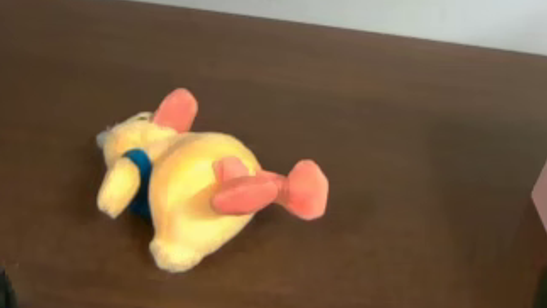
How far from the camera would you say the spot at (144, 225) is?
around 34.1 centimetres
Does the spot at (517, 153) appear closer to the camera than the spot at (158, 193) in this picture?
no
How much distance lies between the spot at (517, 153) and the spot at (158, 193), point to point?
around 29.7 centimetres
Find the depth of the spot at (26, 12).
around 56.4 centimetres
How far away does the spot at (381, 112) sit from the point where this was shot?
around 47.7 centimetres
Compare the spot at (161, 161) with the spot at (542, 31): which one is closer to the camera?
the spot at (161, 161)
